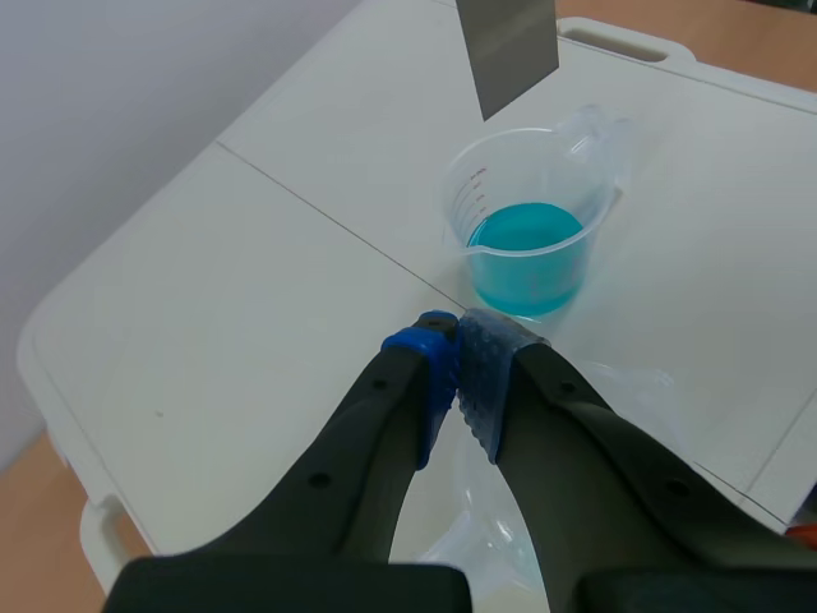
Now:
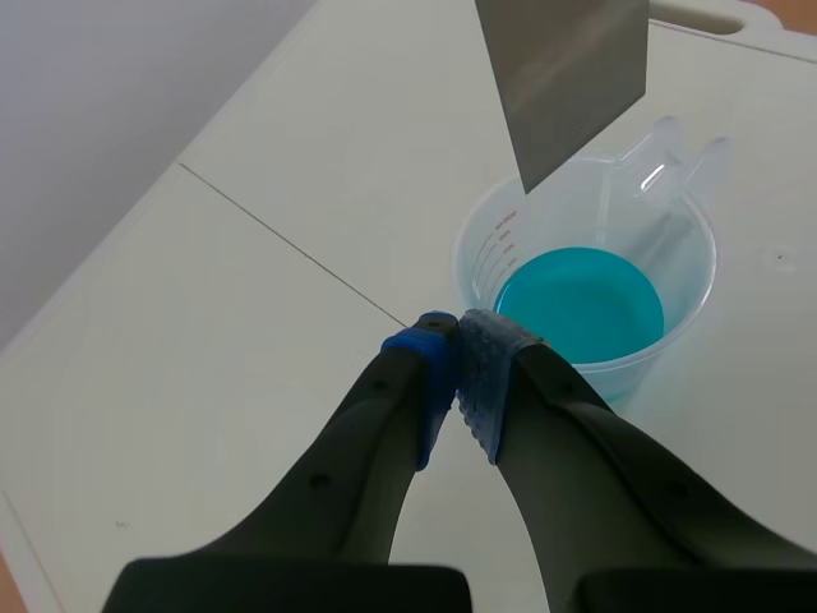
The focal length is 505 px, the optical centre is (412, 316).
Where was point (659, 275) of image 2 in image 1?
[589, 221]
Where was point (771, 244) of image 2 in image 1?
[675, 208]
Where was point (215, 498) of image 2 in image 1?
[240, 394]
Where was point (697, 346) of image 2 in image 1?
[617, 277]
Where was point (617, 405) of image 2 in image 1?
[557, 318]
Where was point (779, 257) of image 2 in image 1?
[679, 216]
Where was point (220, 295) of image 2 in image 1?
[249, 245]
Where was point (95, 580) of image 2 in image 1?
[138, 457]
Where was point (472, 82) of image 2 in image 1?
[462, 89]
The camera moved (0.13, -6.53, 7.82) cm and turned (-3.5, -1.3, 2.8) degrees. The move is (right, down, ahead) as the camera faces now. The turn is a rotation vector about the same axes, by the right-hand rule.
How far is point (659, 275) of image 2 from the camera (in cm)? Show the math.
In image 1: (589, 221)
Lens distortion: small
Corrected for the turn = (589, 221) rotated by (3.5, 1.3, -2.8) degrees = (599, 179)
Parallax in y = 179 - 275 = -96 px
Pixels from centre = 179 - 316 = -137 px
Depth = (focal length * move down - pixels from centre * move ahead) / parallax = (505 * (-6.53) - (-137) * 7.82) / (-96) = (-3297.65 - (-1071.34)) / (-96) = -2226.31 / (-96) = 23.2 cm
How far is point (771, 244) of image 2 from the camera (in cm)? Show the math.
In image 1: (675, 208)
Lens distortion: small
Corrected for the turn = (675, 208) rotated by (3.5, 1.3, -2.8) degrees = (688, 160)
Parallax in y = 160 - 244 = -84 px
Pixels from centre = 160 - 316 = -156 px
Depth = (focal length * move down - pixels from centre * move ahead) / parallax = (505 * (-6.53) - (-156) * 7.82) / (-84) = (-3297.65 - (-1219.92)) / (-84) = -2077.73 / (-84) = 24.7 cm
